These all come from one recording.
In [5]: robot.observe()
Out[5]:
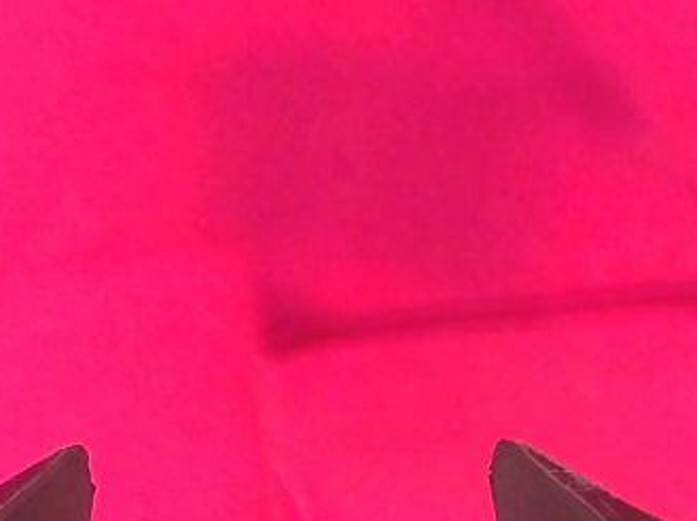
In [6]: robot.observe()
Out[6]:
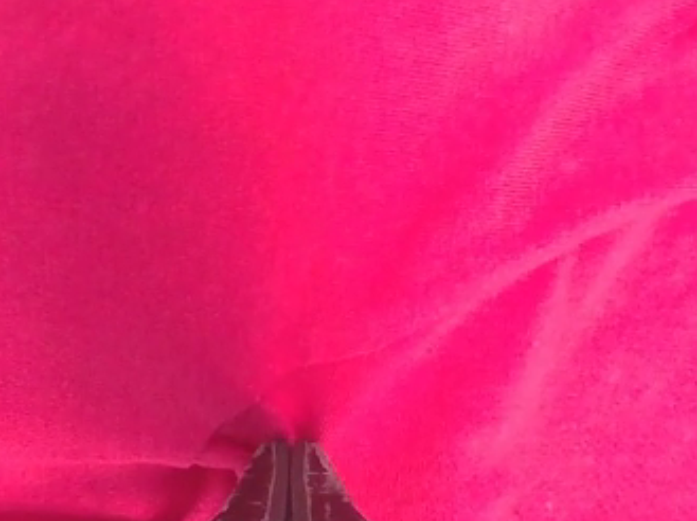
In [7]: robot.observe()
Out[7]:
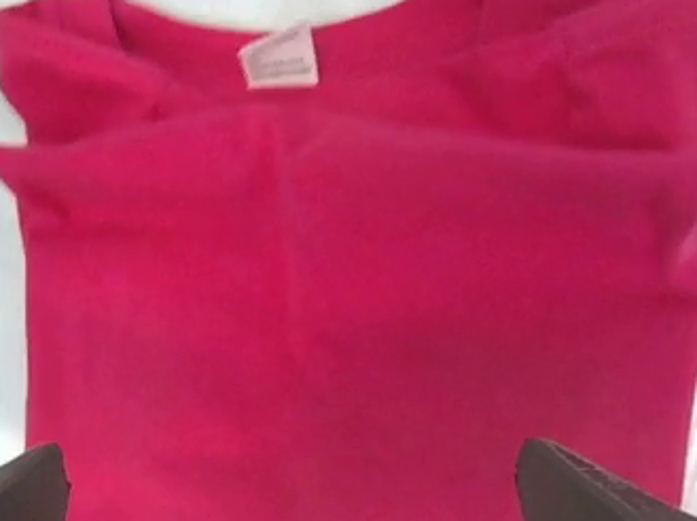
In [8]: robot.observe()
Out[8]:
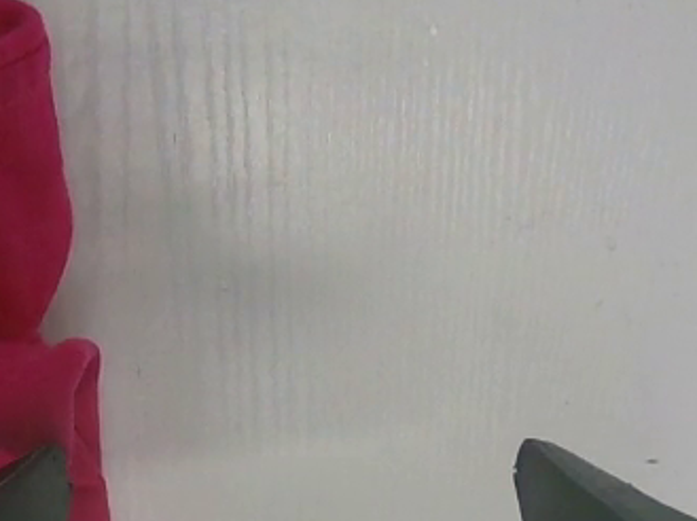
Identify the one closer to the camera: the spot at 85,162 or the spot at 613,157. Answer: The spot at 85,162.
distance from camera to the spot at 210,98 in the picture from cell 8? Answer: 20.0 cm.
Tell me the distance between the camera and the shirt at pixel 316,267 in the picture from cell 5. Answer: 20.4 cm.
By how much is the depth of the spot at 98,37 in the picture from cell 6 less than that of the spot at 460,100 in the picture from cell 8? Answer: 9.9 cm.
